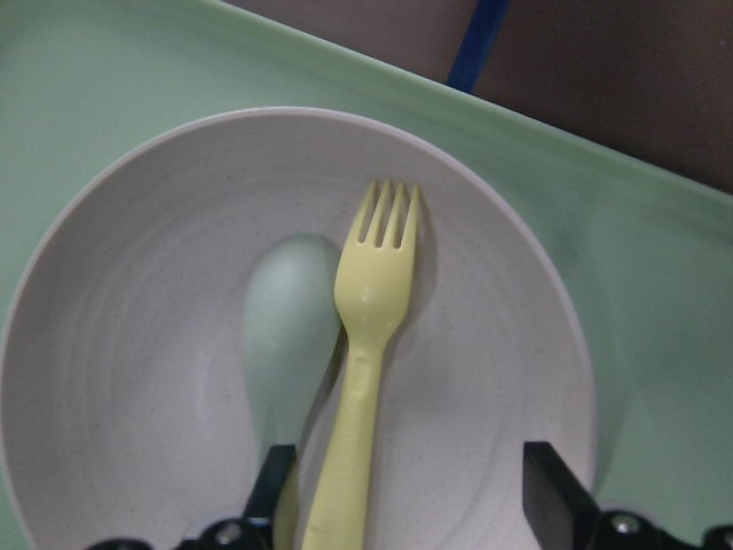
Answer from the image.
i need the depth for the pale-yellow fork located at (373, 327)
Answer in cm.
It's 18.1cm away.
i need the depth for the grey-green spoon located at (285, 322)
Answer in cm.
It's 18.3cm away.
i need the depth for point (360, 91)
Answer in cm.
It's 19.7cm away.
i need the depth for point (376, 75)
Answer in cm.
It's 19.3cm away.
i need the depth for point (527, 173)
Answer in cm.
It's 18.9cm away.
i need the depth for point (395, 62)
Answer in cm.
It's 19.8cm away.
